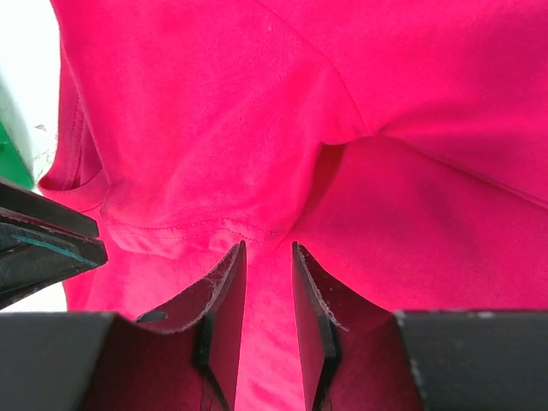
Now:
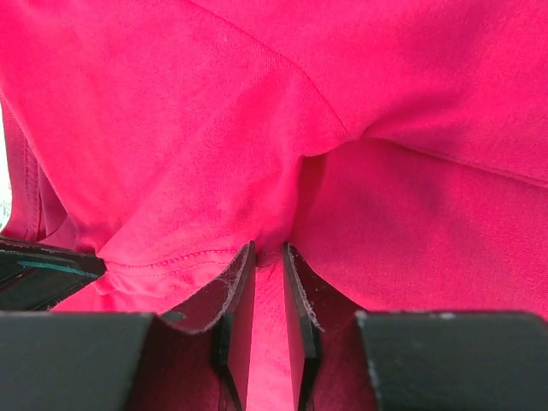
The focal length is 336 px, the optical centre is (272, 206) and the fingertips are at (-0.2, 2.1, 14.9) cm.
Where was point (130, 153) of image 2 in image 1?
[167, 121]
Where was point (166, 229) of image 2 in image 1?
[191, 195]
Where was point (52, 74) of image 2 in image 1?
[110, 39]
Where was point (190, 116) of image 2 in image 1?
[227, 95]
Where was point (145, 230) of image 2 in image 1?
[171, 195]
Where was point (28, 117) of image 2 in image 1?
[83, 76]
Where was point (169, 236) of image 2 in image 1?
[193, 202]
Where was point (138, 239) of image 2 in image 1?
[162, 202]
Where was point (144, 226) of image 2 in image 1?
[170, 191]
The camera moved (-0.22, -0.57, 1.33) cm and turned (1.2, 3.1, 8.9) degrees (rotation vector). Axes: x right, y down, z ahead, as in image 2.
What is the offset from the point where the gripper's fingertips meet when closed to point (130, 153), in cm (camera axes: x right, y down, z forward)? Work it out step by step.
In image 1: (167, 121)
Lens distortion: small
With the camera's turn undone = (167, 121) rotated by (-1.2, -3.1, -8.9) degrees = (136, 146)
Parallax in y = 146 - 153 = -7 px, too small to triangulate
Depth by eye ~ 16.9 cm
Right of the camera = (x - centre x) * depth / focal length = (130 - 272) * 16.9 / 336 = -7.1 cm
Down from the camera = (y - centre y) * depth / focal length = (153 - 206) * 16.9 / 336 = -2.7 cm
Offset = (right, down, depth) - fingertips = (-7.1, -2.7, 16.9) - (-0.2, 2.1, 14.9) = (-6.9, -4.8, 2.0) cm
Is that point where the fingertips would close? no
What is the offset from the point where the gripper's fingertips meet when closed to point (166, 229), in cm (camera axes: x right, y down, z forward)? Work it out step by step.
In image 1: (191, 195)
Lens distortion: small
With the camera's turn undone = (191, 195) rotated by (-1.2, -3.1, -8.9) degrees = (171, 216)
Parallax in y = 216 - 229 = -13 px
Pixels from centre = 216 - 206 = 10 px
Depth = (focal length * move down - pixels from centre * move ahead) / parallax = (336 * (-0.57) - 10 * 1.33) / (-13) = (-191.52 - 13.3) / (-13) = -204.82 / (-13) = 15.8 cm
Right of the camera = (x - centre x) * depth / focal length = (166 - 272) * 15.8 / 336 = -5.0 cm
Down from the camera = (y - centre y) * depth / focal length = (229 - 206) * 15.8 / 336 = 1.1 cm
Offset = (right, down, depth) - fingertips = (-5.0, 1.1, 15.8) - (-0.2, 2.1, 14.9) = (-4.8, -1.0, 0.9) cm
Is that point where the fingertips would close? maybe
